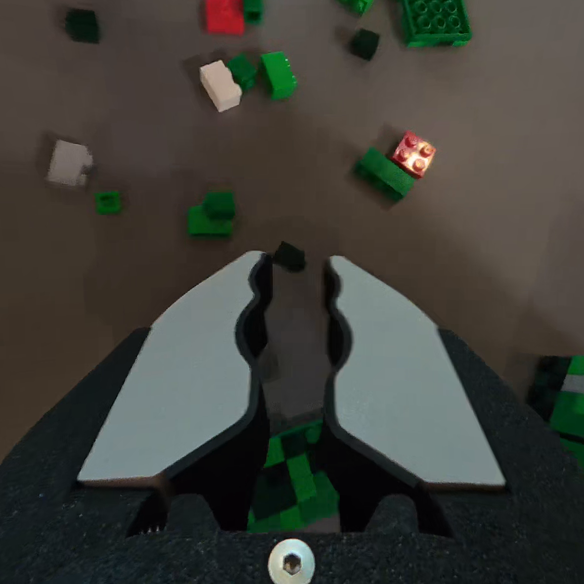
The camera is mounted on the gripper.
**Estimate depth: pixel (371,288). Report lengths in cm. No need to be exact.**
11

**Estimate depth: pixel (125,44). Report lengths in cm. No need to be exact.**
16

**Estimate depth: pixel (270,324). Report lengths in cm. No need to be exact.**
16

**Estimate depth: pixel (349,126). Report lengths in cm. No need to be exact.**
18

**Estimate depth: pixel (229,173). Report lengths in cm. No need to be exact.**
16

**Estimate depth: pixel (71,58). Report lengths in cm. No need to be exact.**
16

